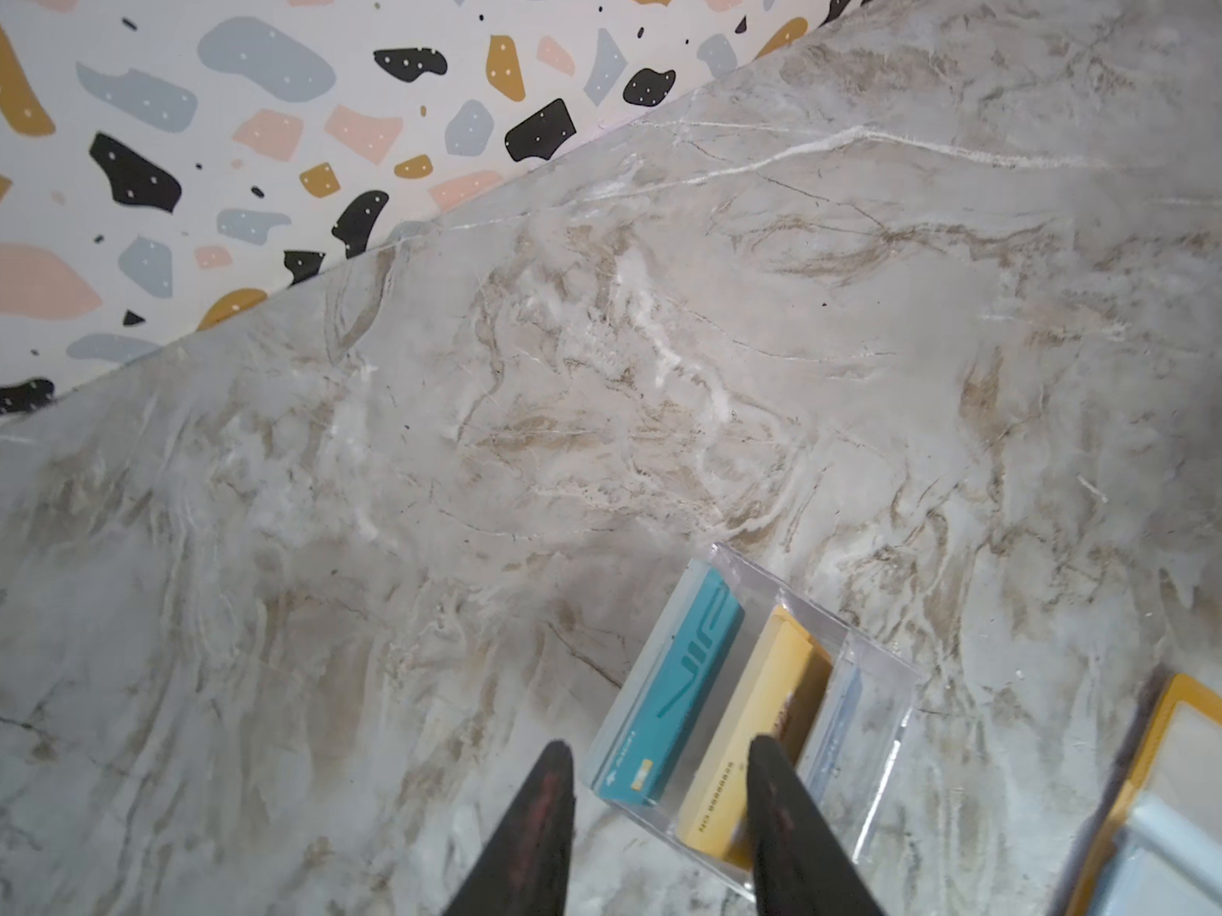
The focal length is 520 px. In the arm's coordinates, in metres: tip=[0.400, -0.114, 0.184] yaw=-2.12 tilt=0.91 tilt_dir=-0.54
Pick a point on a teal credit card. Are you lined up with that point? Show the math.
Teal credit card: pixel (671, 705)
Spot straight below the gripper: (658, 760)
Gap right in the picture ~ 0.006 m
Gap up in the picture ~ 0.018 m
Picture right, in the arm's axes = (cos(yaw), sin(yaw)) = (cos(-2.12), sin(-2.12)) = (-0.522, -0.853)
Picture up, in the arm's axes = (-sin(yaw), cos(yaw)) = (0.853, -0.522)
Move = gap right * picture right + gap up * picture up = 0.006 * (-0.522, -0.853) + 0.018 * (0.853, -0.522) = (0.012, -0.015) m
Target = tip + move = (0.400, -0.114) + (0.012, -0.015) = (0.412, -0.129) m
Distance to move = sqrt(0.012**2 + (-0.015)**2) = 0.019 m
Lined up (within 0.02 m)? 0.019 < 0.02, so yes
